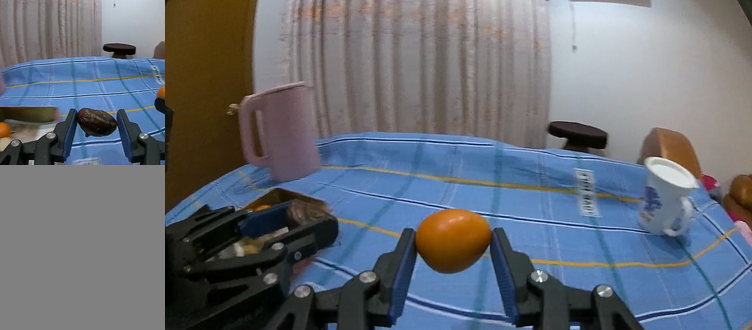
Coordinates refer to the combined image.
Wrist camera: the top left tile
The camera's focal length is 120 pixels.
Prompt: State how much farther from the camera the shallow tin tray located at <26, 115> is than the dark brown wrinkled fruit located at <97, 124>. In mm, please.
Response: 127 millimetres

Prompt: Which one is farther, camera-wise: the spot at <160, 58> or the spot at <20, 24>?
Response: the spot at <160, 58>

Prompt: Guess how far the spot at <101, 139> is from the lens. In mm, please.
Response: 198 millimetres

Prompt: Depth estimate for the spot at <139, 28>, please. In mm, please.
Response: 2167 millimetres

Prompt: Which is nearer to the camera, would you say: the spot at <162, 3> or the spot at <102, 65>?
Response: the spot at <102, 65>

Prompt: What's the 3D distance the dark brown wrinkled fruit located at <97, 124> to the shallow tin tray located at <26, 115>, in mm?
Response: 184 millimetres

